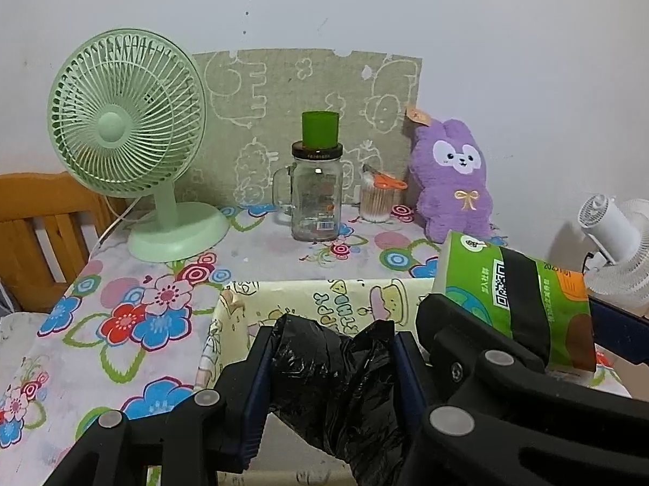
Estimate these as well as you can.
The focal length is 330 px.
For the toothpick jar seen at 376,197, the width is 6.7 cm.
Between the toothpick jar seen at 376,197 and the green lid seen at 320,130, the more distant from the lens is the toothpick jar.
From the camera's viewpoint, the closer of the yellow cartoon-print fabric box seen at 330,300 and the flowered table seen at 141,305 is the yellow cartoon-print fabric box.
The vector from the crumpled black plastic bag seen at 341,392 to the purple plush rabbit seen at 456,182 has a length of 46.7 cm.
